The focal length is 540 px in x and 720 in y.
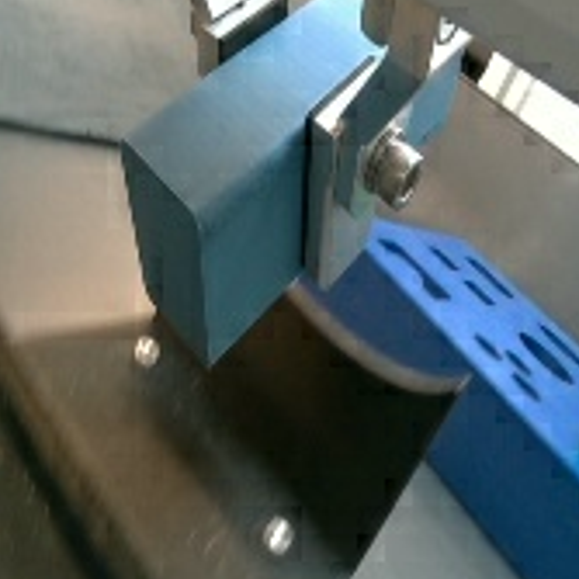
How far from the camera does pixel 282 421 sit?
0.685 ft

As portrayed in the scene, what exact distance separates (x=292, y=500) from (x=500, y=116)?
0.488 meters

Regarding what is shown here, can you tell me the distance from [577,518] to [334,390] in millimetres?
142

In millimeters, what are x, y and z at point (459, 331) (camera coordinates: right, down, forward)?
(96, 18, 310)

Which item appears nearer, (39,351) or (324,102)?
(324,102)

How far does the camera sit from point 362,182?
0.124 meters

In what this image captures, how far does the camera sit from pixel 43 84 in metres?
0.324

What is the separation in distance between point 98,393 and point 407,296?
0.594 ft

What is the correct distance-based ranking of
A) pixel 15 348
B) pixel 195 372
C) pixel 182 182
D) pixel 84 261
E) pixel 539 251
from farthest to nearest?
1. pixel 539 251
2. pixel 84 261
3. pixel 195 372
4. pixel 15 348
5. pixel 182 182

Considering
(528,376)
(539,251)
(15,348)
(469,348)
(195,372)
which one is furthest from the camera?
(539,251)

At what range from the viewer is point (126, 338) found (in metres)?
0.220

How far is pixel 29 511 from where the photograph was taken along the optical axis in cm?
15.3

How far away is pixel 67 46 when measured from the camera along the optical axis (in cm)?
34.2

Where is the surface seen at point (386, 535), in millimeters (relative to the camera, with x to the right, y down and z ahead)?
(42, 81, 236)

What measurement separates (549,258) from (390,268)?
31.0 cm

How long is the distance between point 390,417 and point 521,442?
11.9 centimetres

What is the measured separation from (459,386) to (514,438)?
117mm

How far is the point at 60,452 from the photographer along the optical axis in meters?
0.168

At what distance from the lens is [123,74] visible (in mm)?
380

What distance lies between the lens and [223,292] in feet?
0.394

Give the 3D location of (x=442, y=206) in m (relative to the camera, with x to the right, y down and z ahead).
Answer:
(0.166, -0.068, 0.602)

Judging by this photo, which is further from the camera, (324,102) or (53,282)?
(53,282)
